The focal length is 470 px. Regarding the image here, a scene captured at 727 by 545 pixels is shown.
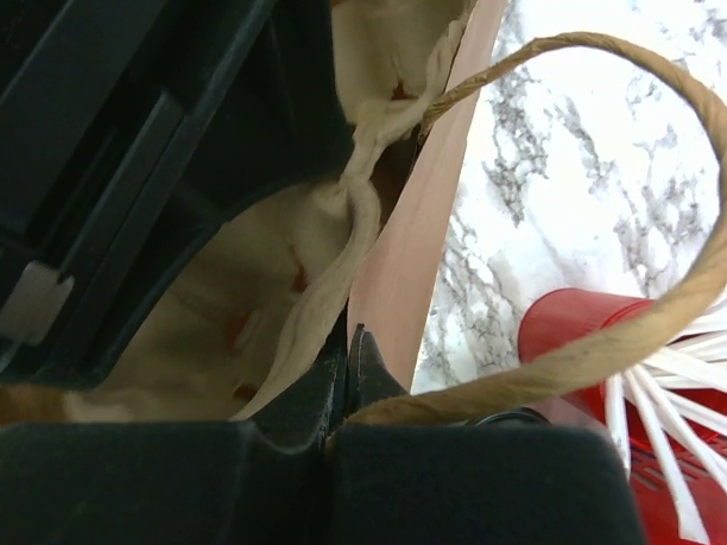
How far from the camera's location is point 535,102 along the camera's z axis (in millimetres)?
455

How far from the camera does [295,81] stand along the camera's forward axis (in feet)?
0.398

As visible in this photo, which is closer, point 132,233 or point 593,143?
point 132,233

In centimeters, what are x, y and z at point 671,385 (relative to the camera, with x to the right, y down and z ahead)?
(23.5, 8.6, 34.7)

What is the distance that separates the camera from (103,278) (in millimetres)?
82

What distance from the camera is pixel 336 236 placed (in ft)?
0.506

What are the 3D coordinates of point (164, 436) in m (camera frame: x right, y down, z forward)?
(-0.014, 0.012, 0.034)

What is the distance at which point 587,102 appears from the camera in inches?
17.99

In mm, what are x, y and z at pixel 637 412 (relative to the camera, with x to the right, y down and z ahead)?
(209, 107, 347)

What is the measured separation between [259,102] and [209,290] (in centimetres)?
8.7

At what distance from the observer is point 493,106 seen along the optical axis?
0.453m

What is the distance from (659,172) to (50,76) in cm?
53.3

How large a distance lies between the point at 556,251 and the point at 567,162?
89 mm

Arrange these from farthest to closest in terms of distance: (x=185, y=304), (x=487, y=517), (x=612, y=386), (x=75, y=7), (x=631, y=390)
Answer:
(x=631, y=390), (x=612, y=386), (x=185, y=304), (x=75, y=7), (x=487, y=517)

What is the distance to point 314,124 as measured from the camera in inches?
5.40

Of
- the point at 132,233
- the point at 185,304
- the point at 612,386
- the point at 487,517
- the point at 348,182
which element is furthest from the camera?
the point at 612,386

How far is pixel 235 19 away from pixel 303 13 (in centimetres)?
3.0

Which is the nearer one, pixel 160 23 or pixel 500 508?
pixel 500 508

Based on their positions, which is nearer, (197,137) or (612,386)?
(197,137)

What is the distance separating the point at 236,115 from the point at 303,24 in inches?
1.18

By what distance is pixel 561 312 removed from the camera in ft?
1.318

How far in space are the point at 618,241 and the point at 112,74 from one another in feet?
1.619

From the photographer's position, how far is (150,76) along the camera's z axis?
78 mm
